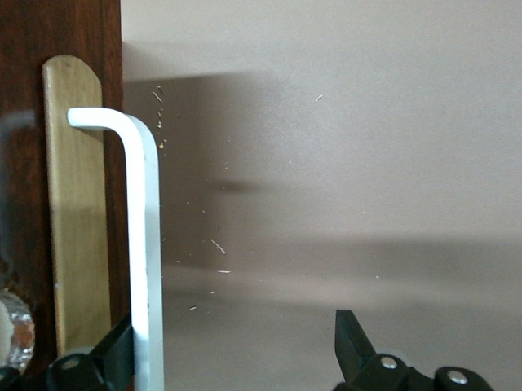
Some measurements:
What left/right and up/down correction puts the handle bar at (145, 244) dead ahead of the jaws? (Unit: centimeters) Roughly is fine. Return JSON. Count right and up as positive. -> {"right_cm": -3, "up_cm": 5}
Where along the depth axis is the handle bar at (145, 244), counting from the camera? (Unit: centimeters) Roughly is fine. Return JSON. -> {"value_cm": 12}
